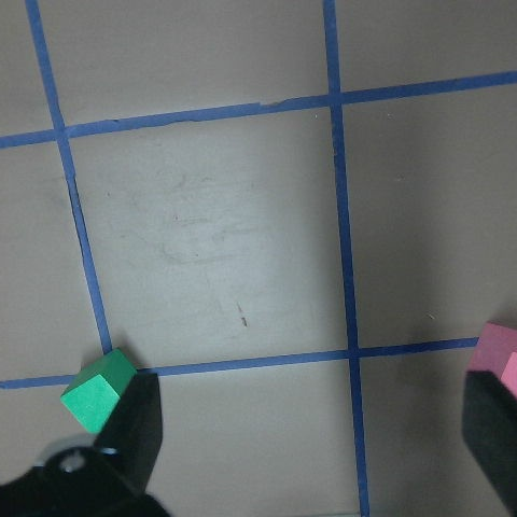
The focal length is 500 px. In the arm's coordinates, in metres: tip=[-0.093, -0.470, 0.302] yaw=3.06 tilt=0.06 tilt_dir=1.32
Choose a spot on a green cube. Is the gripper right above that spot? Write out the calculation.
Green cube: pixel (91, 397)
Where the gripper would land: (298, 211)
Gap right in the image: about -0.187 m
Gap up in the image: about -0.157 m
Image right, in the arm's axes = (cos(yaw), sin(yaw)) = (cos(3.06), sin(3.06)) = (-0.997, 0.082)
Image up, in the arm's axes = (-sin(yaw), cos(yaw)) = (-0.082, -0.997)
Move = gap right * image right + gap up * image up = -0.187 * (-0.997, 0.082) + (-0.157) * (-0.082, -0.997) = (0.199, 0.141) m
Goal = tip + move = (-0.093, -0.470) + (0.199, 0.141) = (0.106, -0.329) m
Length of the move = sqrt(0.199^2 + 0.141^2) = 0.244 m
Lined up (within 0.02 m)? 0.244 >= 0.02, so no
